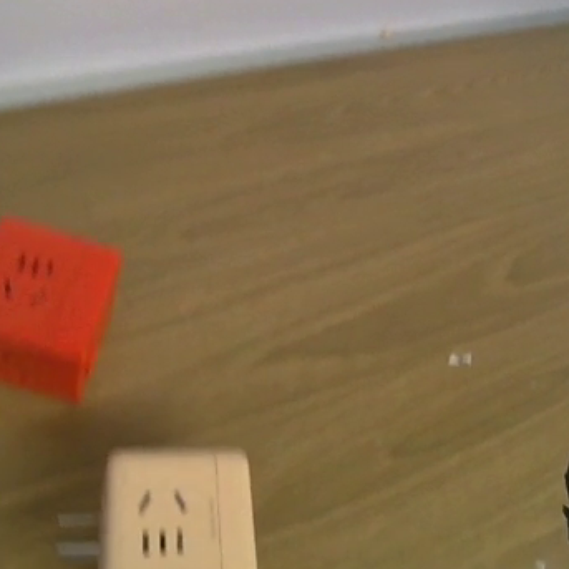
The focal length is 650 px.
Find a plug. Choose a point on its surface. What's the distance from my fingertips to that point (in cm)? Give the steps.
Where the fingertips would meet: at (259, 455), depth ≈ 9.5 cm
Plug: at (178, 506), depth ≈ 25.0 cm
Forward = object depth − fingertip depth = 25.0 − 9.5 = 15.5 cm
Right of the fingertips ≈ -3.0 cm
Down from the fingertips ≈ 7.5 cm
Total distance = √(forward² + right² + down²) = √(15.5² + (-3.0)² + 7.5²) = 17.5 cm
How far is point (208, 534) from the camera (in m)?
0.246
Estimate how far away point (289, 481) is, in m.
0.324
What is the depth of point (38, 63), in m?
0.437
